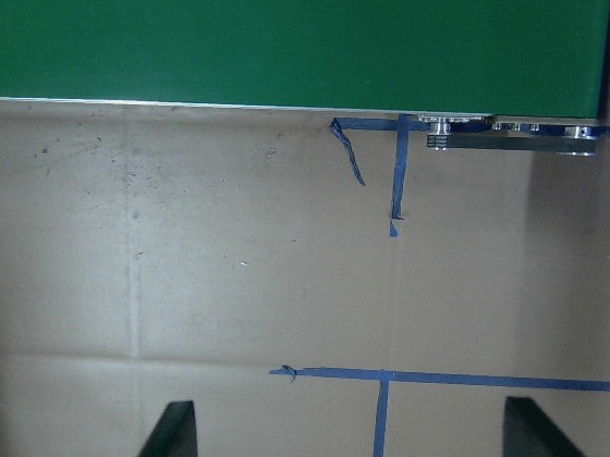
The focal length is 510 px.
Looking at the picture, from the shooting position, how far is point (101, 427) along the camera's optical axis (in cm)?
51.7

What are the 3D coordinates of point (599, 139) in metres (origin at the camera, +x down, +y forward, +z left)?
(-0.079, 0.447, -0.262)

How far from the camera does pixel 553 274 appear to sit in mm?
469

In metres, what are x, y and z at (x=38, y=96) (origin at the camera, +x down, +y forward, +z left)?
(-0.102, 0.392, 0.205)

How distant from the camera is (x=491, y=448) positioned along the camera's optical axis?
50.0cm

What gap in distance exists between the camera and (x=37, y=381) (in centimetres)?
51.2

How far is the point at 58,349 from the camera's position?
1.656ft

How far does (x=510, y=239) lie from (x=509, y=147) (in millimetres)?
108

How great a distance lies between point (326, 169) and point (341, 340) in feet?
0.541

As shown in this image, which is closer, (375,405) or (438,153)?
(438,153)

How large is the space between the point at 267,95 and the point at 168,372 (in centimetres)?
29.2

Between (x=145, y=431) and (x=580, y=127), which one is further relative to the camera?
(x=145, y=431)

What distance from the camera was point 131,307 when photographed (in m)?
0.494

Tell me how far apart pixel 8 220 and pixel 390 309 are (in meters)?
0.375

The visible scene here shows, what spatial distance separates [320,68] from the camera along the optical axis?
0.379 metres

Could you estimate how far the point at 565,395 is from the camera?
1.599 ft

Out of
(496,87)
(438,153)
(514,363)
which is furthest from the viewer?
(514,363)

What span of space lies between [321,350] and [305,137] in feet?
0.672

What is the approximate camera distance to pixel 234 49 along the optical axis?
1.248 ft

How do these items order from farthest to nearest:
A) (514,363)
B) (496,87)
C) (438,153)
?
(514,363) → (438,153) → (496,87)

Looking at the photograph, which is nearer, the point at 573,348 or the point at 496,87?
the point at 496,87

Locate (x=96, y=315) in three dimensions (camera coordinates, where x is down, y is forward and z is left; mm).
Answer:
(85, 497, 204)

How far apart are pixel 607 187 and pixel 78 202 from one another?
0.486 meters
